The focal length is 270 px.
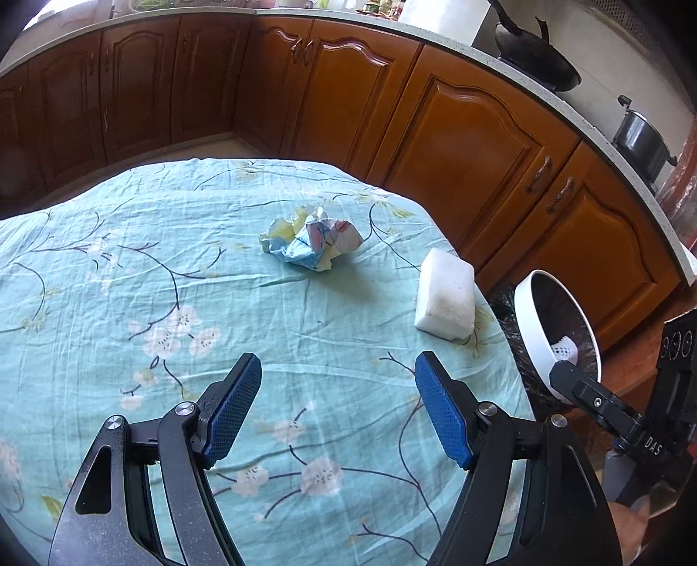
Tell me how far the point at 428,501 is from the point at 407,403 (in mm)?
78

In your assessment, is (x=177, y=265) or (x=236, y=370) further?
(x=177, y=265)

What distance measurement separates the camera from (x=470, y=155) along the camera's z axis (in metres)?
0.556

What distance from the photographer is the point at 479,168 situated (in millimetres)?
556

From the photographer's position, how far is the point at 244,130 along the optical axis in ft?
3.804

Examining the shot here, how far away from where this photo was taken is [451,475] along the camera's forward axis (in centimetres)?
14.7

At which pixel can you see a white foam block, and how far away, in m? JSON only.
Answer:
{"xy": [444, 298], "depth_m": 0.213}

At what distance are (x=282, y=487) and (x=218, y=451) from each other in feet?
0.282

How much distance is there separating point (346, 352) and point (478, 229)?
0.615 metres

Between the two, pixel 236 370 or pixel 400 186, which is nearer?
pixel 236 370

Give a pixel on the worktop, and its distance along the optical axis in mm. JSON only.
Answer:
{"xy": [131, 270], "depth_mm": 174}

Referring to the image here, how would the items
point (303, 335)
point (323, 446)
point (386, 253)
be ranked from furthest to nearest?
point (386, 253) → point (303, 335) → point (323, 446)

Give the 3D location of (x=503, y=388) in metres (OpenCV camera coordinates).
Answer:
(0.160, 0.098, 0.206)

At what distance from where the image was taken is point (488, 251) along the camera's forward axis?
0.643 metres

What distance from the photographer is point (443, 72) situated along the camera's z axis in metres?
0.477

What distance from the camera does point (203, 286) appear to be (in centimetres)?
18.8

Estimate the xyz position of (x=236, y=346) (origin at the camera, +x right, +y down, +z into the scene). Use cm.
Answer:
(-6.7, 4.1, 17.0)

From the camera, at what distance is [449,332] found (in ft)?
0.697

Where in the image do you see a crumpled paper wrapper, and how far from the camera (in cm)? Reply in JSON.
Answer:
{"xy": [312, 240], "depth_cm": 19.2}

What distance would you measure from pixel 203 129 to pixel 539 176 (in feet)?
4.714
